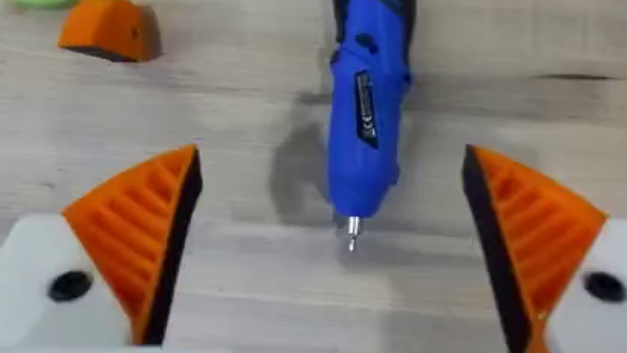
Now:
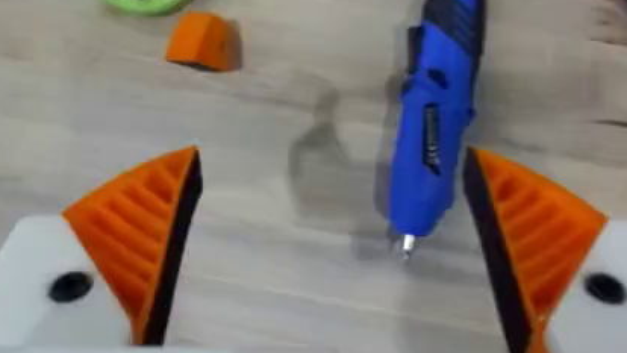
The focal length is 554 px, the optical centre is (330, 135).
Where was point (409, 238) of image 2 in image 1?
[354, 221]
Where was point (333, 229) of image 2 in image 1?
[277, 219]
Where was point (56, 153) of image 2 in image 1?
out of view
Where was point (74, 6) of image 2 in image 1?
out of view
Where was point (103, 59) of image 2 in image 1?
[10, 60]
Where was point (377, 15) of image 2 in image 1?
out of view
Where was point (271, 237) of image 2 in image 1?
[211, 234]
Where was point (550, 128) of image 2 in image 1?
[496, 88]
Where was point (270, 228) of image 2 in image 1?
[208, 224]
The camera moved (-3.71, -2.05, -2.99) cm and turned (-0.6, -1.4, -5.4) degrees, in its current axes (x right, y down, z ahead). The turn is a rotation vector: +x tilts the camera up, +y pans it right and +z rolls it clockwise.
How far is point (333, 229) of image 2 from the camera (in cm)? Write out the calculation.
In image 1: (277, 219)
Lens distortion: small
Without the rotation = (277, 219) rotated by (0.6, 1.4, 5.4) degrees = (283, 208)
Disparity in x = 283 - 333 = -50 px
Pixels from centre = 283 - 330 = -47 px
Depth = (focal length * move right - pixels from centre * move ahead) / disparity = (554 * (-3.71) - (-47) * (-2.99)) / (-50) = (-2055.34 - 140.53) / (-50) = -2195.87 / (-50) = 43.9 cm
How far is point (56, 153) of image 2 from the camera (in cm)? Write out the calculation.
In image 1: out of view, so can't triangulate
Estimated depth ≈ 43.9 cm
